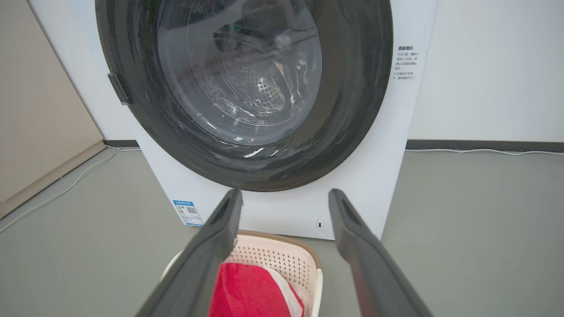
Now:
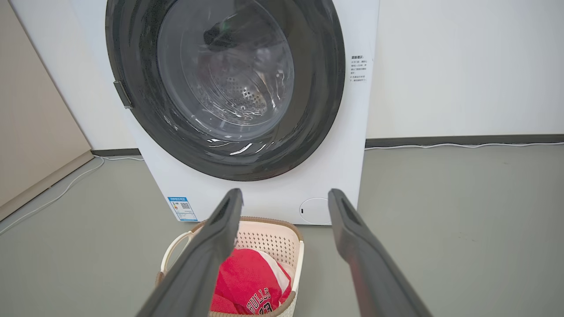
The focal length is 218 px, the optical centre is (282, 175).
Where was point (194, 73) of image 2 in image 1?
[202, 65]
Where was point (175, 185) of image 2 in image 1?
[180, 189]
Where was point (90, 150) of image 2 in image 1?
[102, 140]
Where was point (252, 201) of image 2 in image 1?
[264, 213]
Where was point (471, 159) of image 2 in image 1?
[512, 169]
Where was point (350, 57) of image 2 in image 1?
[396, 48]
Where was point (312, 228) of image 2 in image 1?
[329, 242]
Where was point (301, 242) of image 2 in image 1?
[319, 270]
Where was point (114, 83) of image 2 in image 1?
[109, 76]
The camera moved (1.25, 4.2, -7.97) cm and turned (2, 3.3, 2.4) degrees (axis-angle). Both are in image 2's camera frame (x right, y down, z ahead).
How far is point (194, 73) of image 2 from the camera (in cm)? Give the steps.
In image 1: (202, 65)
Lens distortion: small
Corrected for the turn = (202, 65) rotated by (-2, -3.3, -2.4) degrees = (184, 76)
Shift in x = 184 - 194 = -10 px
Pixels from centre = 184 - 282 = -98 px
Depth = (focal length × move right - pixels from centre × move ahead) / shift = (218 × 1.25 - (-98) × (-7.97)) / (-10) = (272.5 - 781.06) / (-10) = -508.56 / (-10) = 50.9 cm
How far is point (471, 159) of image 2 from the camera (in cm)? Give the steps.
In image 1: (512, 169)
Lens distortion: too large to triangulate
Depth ≈ 99.3 cm
